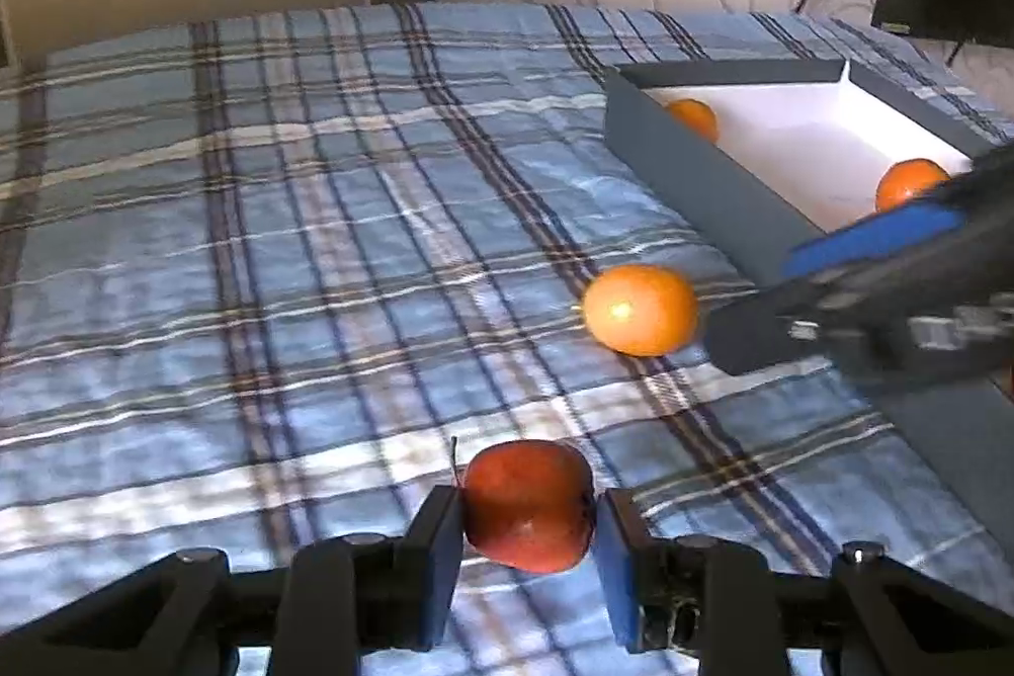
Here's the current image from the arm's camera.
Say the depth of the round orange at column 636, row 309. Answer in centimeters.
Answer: It's about 24.4 cm away.
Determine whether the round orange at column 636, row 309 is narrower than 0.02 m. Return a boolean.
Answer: false
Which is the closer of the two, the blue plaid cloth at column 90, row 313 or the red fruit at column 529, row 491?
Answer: The red fruit.
